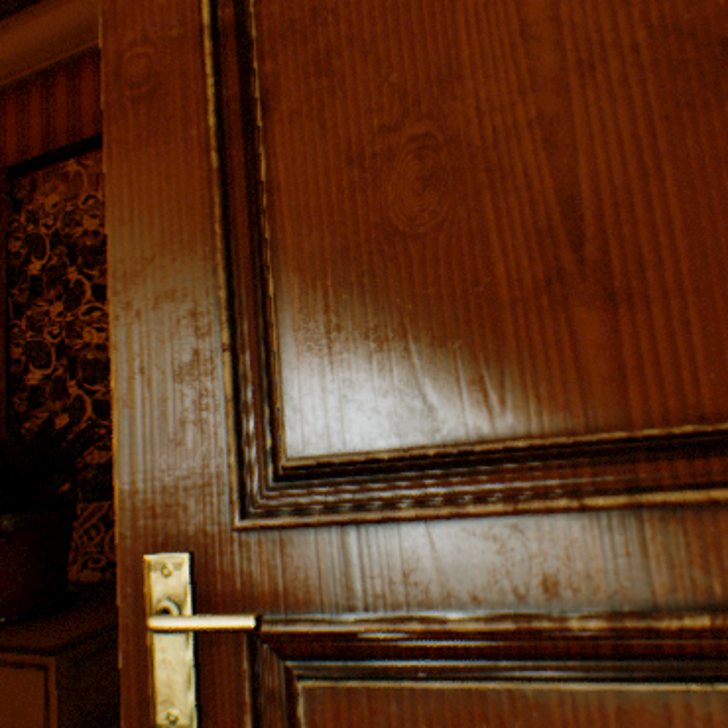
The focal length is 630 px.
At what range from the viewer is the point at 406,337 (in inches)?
31.9

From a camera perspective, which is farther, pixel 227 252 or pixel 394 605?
pixel 227 252

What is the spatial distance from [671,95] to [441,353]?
418 mm

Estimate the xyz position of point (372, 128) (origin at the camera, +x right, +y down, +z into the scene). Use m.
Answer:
(0.01, -0.32, 0.84)

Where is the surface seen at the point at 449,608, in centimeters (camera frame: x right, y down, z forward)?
(11, 29, 79)

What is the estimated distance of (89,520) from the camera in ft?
156

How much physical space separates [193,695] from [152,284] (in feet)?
1.85

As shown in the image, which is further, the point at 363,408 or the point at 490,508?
the point at 363,408

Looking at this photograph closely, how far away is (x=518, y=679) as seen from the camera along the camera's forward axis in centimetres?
76

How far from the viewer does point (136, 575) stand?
94 centimetres

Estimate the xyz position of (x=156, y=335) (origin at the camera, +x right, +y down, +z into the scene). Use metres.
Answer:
(-0.30, -0.05, 0.95)

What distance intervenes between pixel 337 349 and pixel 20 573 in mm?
1592

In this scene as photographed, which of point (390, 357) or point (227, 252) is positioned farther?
point (227, 252)

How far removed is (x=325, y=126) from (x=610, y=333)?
0.48 meters

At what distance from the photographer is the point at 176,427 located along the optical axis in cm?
93

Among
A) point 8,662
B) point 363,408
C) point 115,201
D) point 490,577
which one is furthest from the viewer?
point 8,662

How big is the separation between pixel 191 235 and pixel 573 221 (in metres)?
0.55

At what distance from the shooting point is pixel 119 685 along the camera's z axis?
1.86 m

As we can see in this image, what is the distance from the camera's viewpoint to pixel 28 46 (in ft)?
9.12

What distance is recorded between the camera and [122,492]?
0.96 m

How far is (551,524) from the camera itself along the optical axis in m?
0.75

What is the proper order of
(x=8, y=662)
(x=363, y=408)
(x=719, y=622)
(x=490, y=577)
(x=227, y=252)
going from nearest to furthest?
(x=719, y=622) < (x=490, y=577) < (x=363, y=408) < (x=227, y=252) < (x=8, y=662)

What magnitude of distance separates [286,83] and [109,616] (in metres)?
1.61
